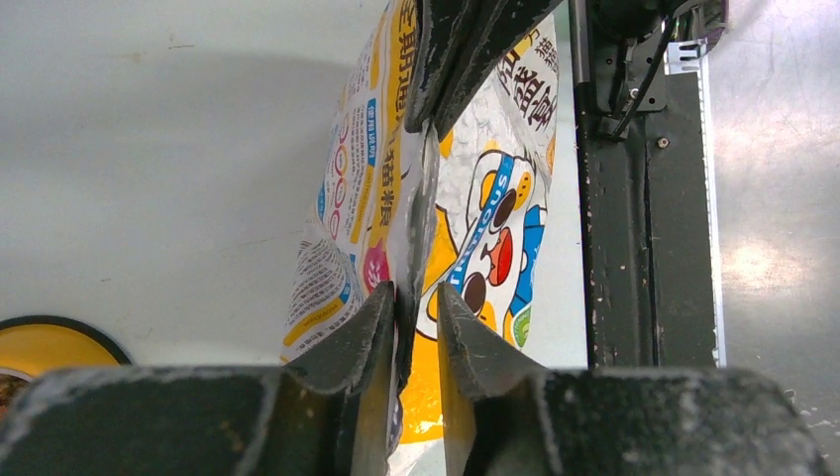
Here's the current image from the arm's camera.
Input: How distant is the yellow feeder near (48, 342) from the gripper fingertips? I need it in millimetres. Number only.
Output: 423
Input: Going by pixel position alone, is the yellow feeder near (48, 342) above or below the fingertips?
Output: below
